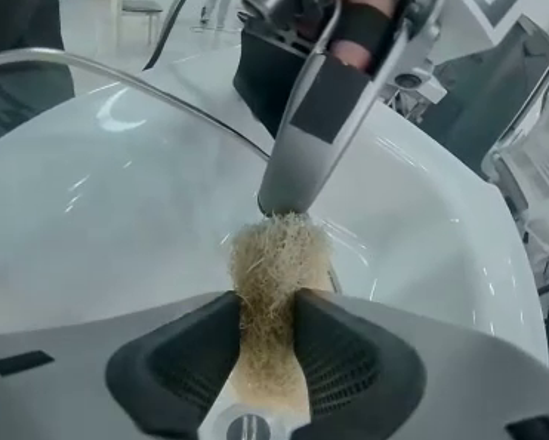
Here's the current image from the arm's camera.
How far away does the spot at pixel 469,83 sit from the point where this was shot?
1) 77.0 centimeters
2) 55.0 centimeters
1
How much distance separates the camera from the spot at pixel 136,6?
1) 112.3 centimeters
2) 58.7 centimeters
1
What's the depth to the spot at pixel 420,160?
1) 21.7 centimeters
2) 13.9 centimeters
1
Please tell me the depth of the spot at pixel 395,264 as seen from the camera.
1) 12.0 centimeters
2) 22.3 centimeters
2
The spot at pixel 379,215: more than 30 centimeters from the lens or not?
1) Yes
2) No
2
